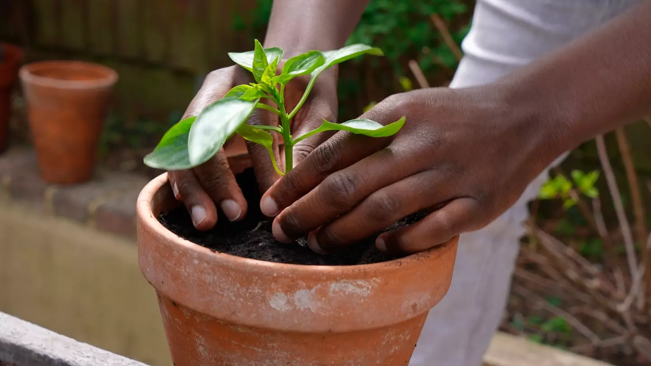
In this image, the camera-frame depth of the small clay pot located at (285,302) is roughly 55.9 centimetres.
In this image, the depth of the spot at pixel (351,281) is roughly 56.4 centimetres.
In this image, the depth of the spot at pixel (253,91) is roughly 59.1 centimetres.
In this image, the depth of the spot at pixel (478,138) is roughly 60.7 centimetres.
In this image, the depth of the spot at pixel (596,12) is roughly 83.8 centimetres.
